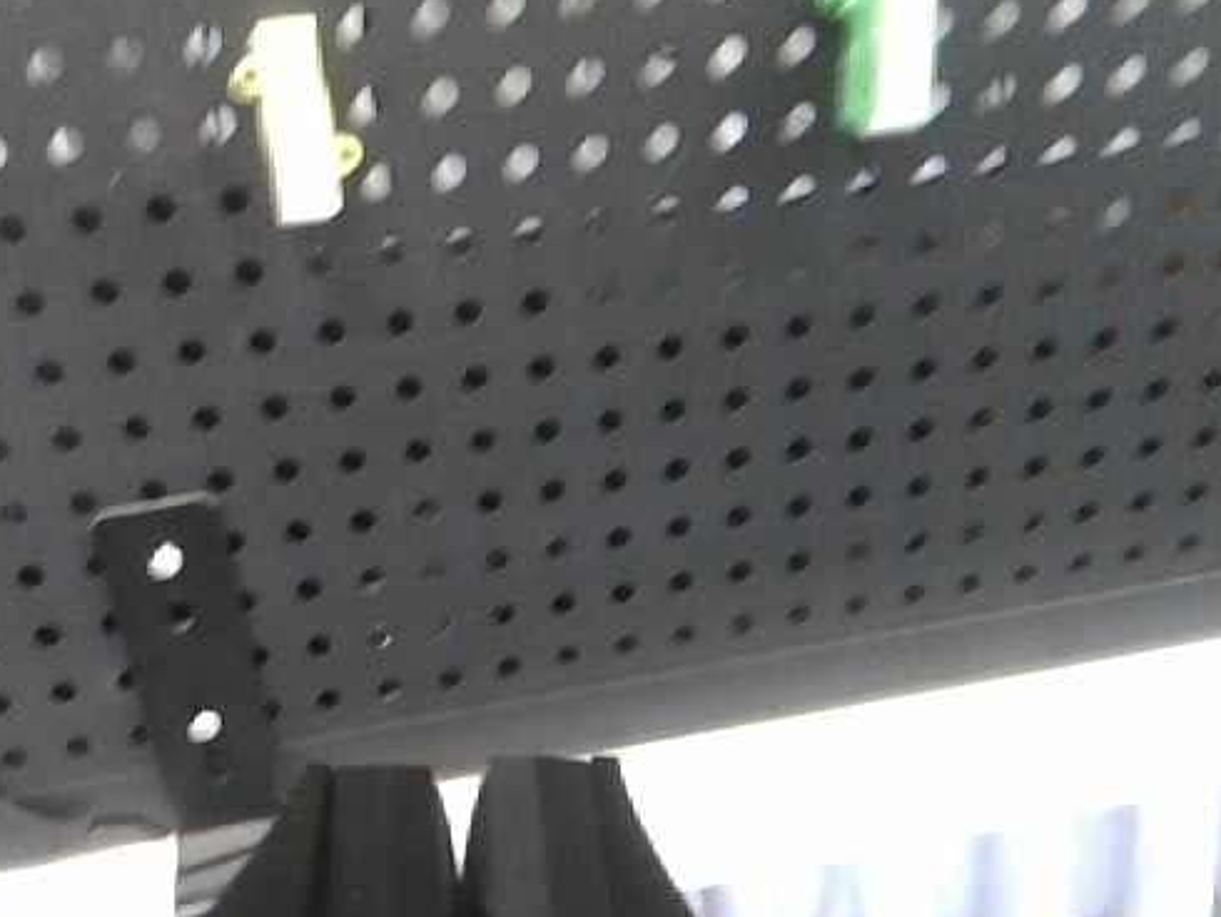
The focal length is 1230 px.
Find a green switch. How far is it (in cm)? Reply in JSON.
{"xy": [878, 53], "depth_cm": 26.1}
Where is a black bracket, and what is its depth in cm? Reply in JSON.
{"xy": [190, 649], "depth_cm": 30.5}
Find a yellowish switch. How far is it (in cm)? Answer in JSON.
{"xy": [295, 140], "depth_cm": 25.4}
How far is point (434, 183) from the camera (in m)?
0.275
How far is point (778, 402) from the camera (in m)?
0.306
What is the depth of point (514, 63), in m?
0.268
